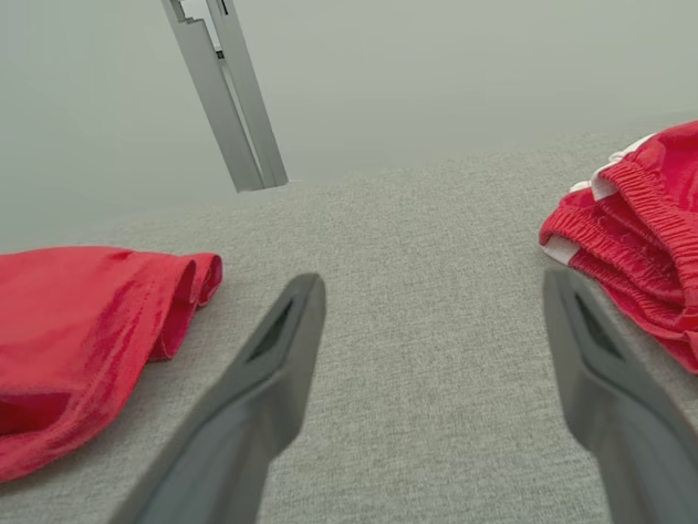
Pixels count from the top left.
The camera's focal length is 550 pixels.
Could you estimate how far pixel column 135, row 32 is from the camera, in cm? 67cm
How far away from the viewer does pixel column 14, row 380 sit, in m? 0.23m
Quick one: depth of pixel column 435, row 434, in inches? 8in
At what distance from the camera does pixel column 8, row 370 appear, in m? 0.24m
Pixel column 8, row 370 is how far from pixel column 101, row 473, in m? 0.06m
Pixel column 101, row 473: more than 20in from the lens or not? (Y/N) N
